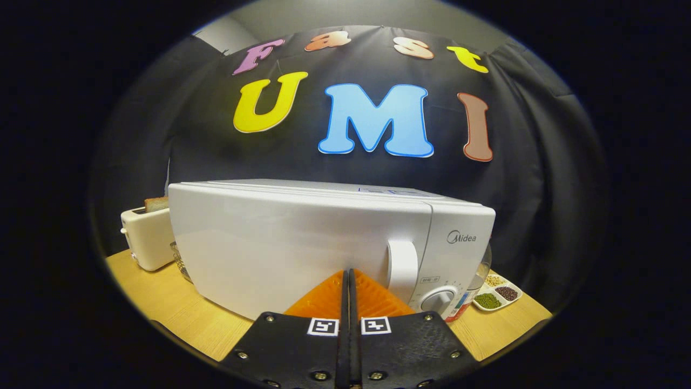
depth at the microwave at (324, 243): 13 centimeters
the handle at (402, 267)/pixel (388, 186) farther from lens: pixel (388, 186)
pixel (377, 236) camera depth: 13 centimeters
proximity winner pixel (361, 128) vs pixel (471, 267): pixel (471, 267)
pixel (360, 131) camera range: 47 centimeters
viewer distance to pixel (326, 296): 10 centimeters
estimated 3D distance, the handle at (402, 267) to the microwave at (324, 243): 6 centimeters
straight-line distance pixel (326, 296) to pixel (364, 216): 7 centimeters
